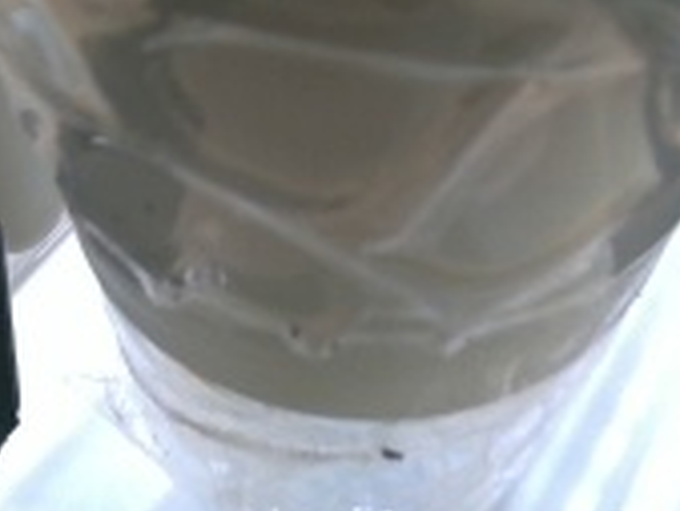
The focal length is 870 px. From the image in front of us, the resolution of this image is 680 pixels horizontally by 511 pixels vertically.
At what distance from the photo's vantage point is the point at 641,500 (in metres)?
0.188

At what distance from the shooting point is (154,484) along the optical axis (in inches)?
7.19

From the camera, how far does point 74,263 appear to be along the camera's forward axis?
0.207m

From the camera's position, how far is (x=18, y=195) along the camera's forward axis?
0.450 ft

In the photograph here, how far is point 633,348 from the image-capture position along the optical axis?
0.206 metres

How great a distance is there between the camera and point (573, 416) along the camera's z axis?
0.196 meters

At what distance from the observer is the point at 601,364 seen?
203mm

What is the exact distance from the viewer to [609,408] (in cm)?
19.8

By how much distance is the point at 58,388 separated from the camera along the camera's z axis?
19.2cm
